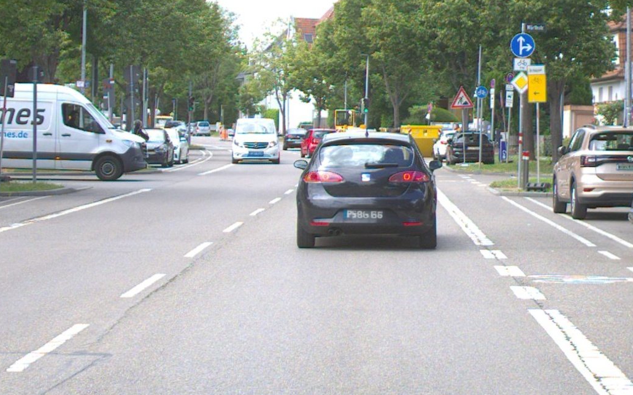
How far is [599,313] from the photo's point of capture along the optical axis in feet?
55.9

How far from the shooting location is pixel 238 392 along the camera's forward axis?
1194cm

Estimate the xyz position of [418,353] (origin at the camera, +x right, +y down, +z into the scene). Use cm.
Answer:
(68, 104, 1413)

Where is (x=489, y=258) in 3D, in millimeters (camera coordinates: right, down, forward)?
(1979, 688, 24041)

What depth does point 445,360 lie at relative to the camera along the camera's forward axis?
1349cm

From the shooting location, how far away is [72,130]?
56.9 metres

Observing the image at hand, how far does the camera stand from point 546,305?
17819mm

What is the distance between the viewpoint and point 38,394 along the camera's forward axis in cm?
1186

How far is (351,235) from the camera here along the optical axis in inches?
987

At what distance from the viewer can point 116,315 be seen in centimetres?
1674

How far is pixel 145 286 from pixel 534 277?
157 inches

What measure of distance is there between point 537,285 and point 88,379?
794 cm

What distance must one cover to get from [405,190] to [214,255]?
2409 mm

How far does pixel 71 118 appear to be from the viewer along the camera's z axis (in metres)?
56.9

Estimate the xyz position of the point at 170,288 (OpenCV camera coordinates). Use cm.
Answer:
(-135, 83, 1952)
